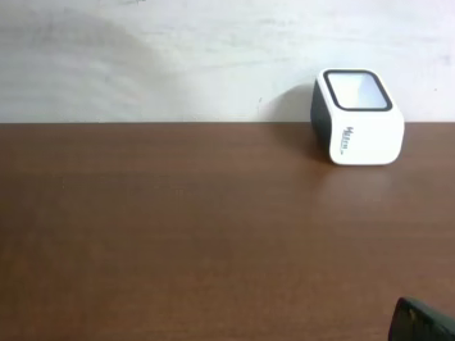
gripper aperture needed for the white barcode scanner at [356, 116] (cm)? No need to be exact.
12
How far does the white barcode scanner at [356, 116] lie from the point of view of this shot (cm)? No need to be exact.
50
